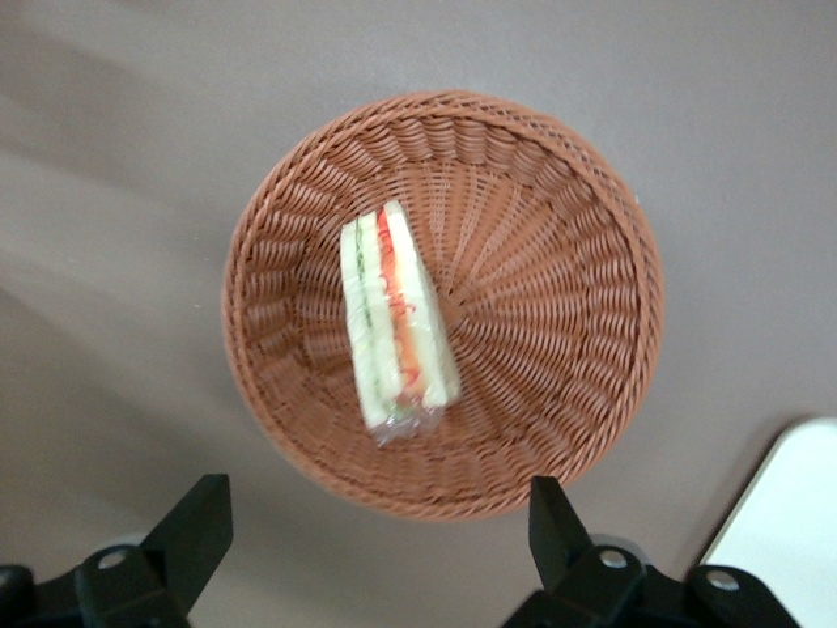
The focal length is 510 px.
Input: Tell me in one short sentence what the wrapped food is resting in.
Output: The wrapped sandwich is resting in a round woven basket.
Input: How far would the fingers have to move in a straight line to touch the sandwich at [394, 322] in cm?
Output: Around 14.2 cm to the sandwich at [394, 322].
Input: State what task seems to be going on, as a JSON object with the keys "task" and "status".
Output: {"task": "picking up a sandwich from a basket or placing it there", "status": "the sandwich is in the basket and the gripper is not holding it"}
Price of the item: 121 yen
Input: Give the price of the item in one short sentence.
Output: The item costs 121 yen.
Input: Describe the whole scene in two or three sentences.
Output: A round, brown woven basket sits on a plain grey surface, holding a wrapped sandwich with white bread and green and reddish-orange fillings. Two black gripper fingers reach in from the bottom edge. Part of a white object with a rounded corner shows at the lower right.
